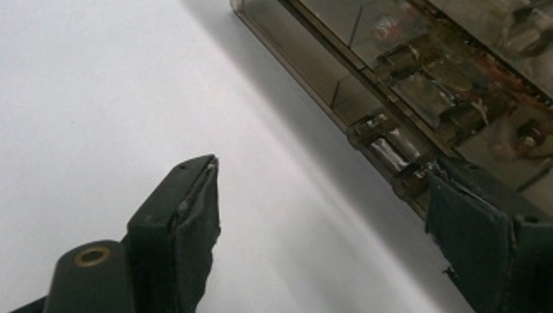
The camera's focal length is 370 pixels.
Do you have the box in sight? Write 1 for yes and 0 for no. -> 1
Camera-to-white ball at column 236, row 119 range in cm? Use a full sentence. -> I'd need a view that shows the white ball, and this one doesn't.
